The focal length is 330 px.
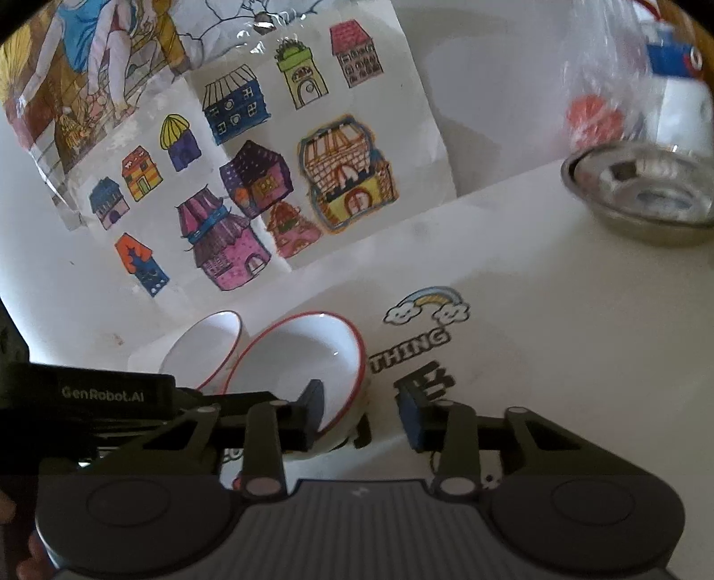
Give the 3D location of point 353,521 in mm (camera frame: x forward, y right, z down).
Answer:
(44, -1, 37)

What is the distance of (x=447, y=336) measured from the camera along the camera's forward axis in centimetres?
19.0

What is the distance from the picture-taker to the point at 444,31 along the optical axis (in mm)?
234

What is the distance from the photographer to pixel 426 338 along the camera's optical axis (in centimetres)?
19.7

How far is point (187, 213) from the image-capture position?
11.63 inches

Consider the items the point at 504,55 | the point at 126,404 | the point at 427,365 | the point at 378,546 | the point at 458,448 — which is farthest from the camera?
the point at 504,55

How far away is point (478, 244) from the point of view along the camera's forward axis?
0.810ft

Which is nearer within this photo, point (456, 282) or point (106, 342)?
point (456, 282)

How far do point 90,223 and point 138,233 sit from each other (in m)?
0.068

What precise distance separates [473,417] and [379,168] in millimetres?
264

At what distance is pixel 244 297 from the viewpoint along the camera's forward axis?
34.2cm

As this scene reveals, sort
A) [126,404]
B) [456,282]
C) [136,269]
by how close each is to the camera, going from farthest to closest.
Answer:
1. [136,269]
2. [456,282]
3. [126,404]

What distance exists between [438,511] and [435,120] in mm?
318

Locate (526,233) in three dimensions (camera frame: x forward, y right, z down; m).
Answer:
(0.232, 0.131, -0.045)

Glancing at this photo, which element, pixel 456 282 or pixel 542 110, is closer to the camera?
pixel 456 282

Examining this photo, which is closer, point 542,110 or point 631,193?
point 631,193

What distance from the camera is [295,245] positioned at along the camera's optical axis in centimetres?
33.0

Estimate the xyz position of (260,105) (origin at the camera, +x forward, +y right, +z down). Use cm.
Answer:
(25.5, -8.7, -16.7)

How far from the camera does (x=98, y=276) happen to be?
0.308m

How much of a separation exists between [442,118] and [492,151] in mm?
65

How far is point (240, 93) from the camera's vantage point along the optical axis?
24.6 cm

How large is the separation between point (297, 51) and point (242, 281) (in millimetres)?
242

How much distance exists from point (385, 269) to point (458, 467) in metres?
0.221
